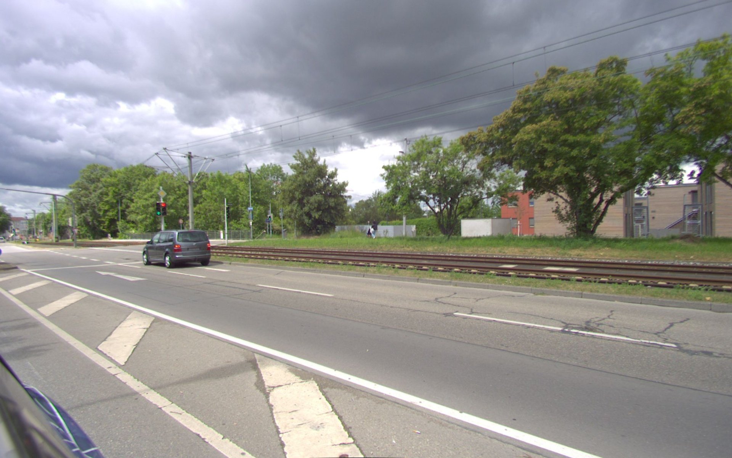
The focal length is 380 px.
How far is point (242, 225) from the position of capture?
2104 inches

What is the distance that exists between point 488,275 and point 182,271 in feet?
38.1

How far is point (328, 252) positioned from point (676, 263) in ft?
56.6

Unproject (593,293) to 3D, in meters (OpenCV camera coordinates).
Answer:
(4.77, 1.30, 7.78)

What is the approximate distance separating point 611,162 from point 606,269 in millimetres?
6040

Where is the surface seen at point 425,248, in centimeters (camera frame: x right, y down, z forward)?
(372, 113, 2170)

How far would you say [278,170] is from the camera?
59.7 meters

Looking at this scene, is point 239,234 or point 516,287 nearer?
point 516,287

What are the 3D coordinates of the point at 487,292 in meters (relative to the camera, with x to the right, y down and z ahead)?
(2.90, 1.44, 8.64)

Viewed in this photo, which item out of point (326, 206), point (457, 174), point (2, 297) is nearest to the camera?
point (2, 297)

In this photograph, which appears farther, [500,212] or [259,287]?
[500,212]

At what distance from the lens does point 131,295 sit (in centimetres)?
942

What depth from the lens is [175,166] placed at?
2860 centimetres

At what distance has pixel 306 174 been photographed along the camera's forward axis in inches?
1660

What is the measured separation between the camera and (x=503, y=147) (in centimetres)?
1966

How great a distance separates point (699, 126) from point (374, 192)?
6366 centimetres

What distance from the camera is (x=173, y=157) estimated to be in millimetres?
29491

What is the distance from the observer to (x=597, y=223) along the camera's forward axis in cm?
1805

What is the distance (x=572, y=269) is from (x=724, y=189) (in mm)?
23830

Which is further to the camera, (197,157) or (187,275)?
(197,157)

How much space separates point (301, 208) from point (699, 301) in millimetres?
36181

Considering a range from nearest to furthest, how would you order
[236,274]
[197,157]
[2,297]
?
[2,297], [236,274], [197,157]

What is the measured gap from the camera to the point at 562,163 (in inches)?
633
